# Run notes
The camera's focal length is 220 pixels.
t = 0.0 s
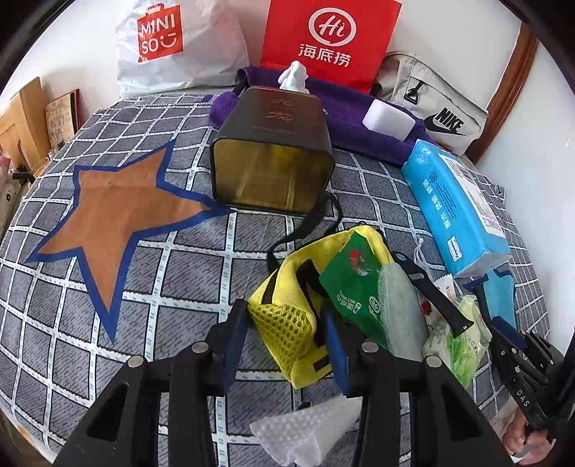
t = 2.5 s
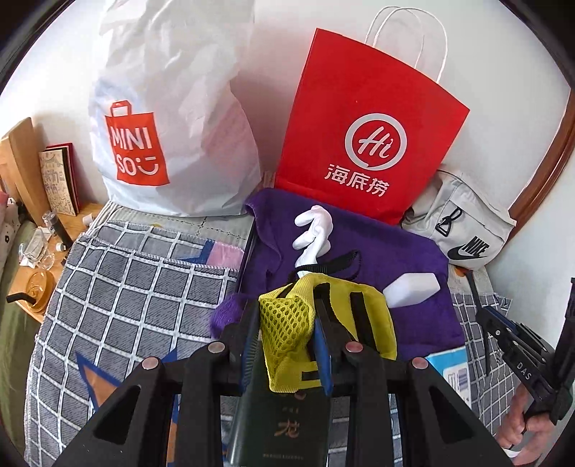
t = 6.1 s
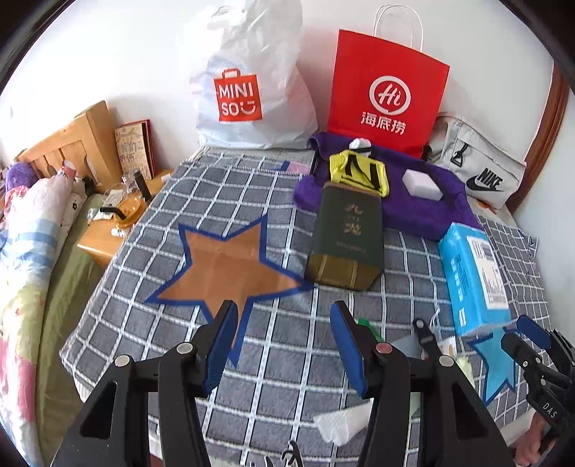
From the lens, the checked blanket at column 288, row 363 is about 20.1 cm away.
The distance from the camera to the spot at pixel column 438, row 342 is 20.9 cm.
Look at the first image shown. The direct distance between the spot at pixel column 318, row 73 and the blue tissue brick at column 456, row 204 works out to 34.4 cm.
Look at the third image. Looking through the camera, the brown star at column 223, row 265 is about 26.3 cm away.
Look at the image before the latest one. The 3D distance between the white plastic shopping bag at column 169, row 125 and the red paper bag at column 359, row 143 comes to 22.1 cm.
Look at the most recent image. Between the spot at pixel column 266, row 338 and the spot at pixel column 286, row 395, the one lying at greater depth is the spot at pixel column 266, row 338.
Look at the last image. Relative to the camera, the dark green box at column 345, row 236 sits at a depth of 22.1 cm.
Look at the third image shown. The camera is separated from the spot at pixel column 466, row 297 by 20.9 cm.
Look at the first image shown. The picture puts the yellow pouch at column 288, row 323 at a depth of 9.7 cm.
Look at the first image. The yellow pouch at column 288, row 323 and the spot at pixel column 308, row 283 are 2.3 cm apart.
